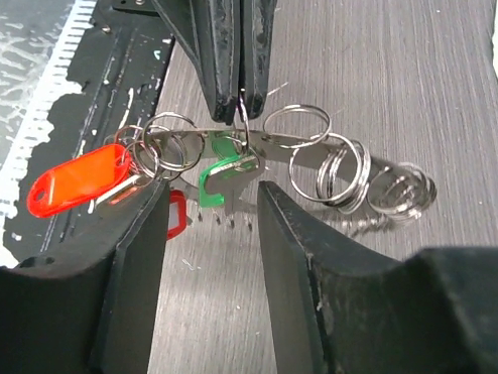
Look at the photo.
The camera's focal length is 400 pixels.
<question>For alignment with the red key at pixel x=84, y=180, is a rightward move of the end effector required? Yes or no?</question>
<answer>No</answer>
